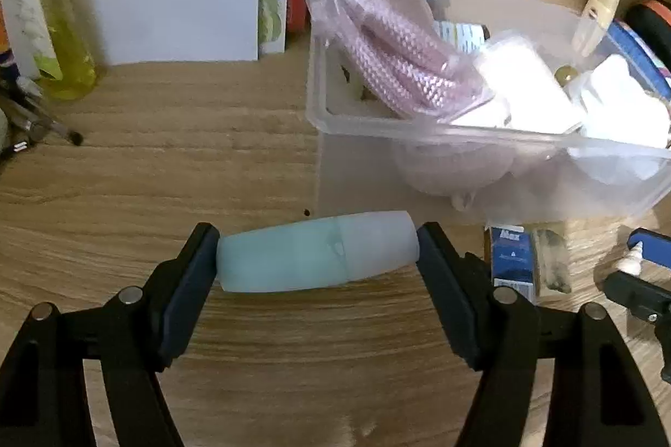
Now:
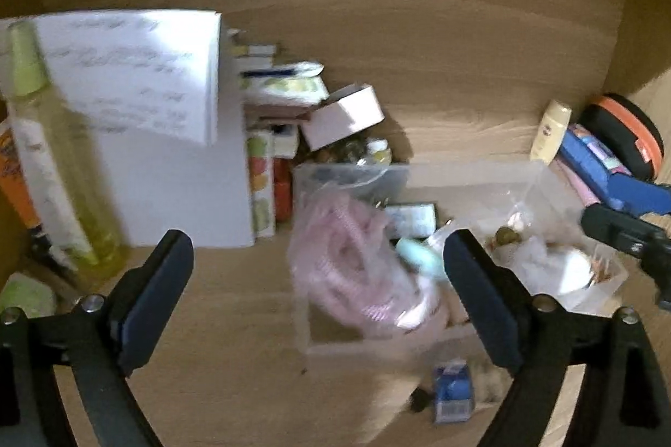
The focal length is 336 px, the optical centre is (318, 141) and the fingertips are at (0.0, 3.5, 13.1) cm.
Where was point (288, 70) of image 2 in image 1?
out of view
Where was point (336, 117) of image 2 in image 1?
out of view
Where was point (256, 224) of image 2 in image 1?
[262, 31]
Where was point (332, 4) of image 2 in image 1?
out of view
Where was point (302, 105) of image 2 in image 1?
out of view
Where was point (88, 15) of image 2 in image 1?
out of view
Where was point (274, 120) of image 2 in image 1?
out of view
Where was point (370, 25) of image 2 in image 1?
out of view
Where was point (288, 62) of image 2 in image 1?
out of view
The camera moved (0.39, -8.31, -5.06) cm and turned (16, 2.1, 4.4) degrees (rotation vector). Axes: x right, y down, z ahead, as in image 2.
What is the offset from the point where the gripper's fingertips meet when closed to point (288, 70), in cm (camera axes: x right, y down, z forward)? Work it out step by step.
Same point in image 1: out of view, so can't triangulate
Depth ≈ 27.5 cm
Right of the camera = (x - centre x) * depth / focal length = (288 - 318) * 27.5 / 336 = -2.5 cm
Down from the camera = (y - centre y) * depth / focal length = (70 - 141) * 27.5 / 336 = -5.8 cm
Offset = (right, down, depth) - fingertips = (-2.5, -5.8, 27.5) - (0.0, 3.5, 13.1) = (-2.5, -9.3, 14.4) cm
If I closed now, would that point be between the fingertips? no
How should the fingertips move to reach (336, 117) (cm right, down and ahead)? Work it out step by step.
Same point in image 1: out of view, so can't triangulate
Depth ≈ 29.9 cm
Right of the camera = (x - centre x) * depth / focal length = (336 - 318) * 29.9 / 336 = 1.6 cm
Down from the camera = (y - centre y) * depth / focal length = (117 - 141) * 29.9 / 336 = -2.1 cm
Offset = (right, down, depth) - fingertips = (1.6, -2.1, 29.9) - (0.0, 3.5, 13.1) = (1.6, -5.6, 16.8) cm
If I closed now, would that point be between the fingertips? no
